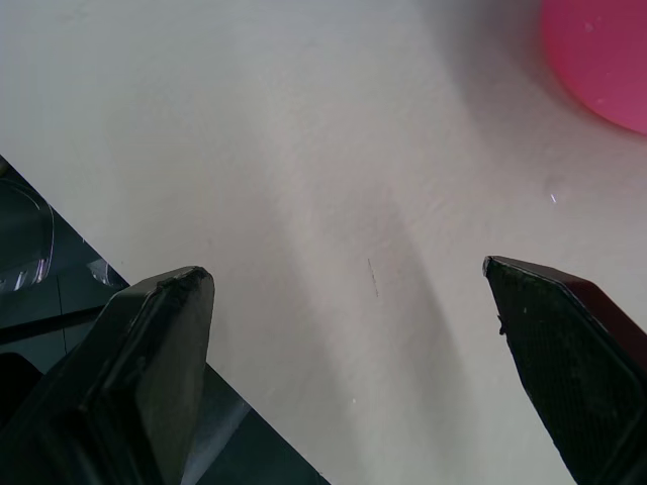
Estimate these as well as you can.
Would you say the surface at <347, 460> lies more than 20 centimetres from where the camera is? no
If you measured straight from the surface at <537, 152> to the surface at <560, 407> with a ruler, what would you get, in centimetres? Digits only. 12.6
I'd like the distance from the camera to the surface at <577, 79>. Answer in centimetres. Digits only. 16.3
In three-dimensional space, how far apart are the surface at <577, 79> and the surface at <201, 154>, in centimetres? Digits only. 16.4
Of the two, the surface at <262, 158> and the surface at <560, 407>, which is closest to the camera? surface at <560, 407>
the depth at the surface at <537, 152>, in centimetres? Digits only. 16.6
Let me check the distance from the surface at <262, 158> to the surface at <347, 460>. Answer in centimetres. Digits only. 12.4
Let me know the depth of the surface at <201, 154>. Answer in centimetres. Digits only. 17.8
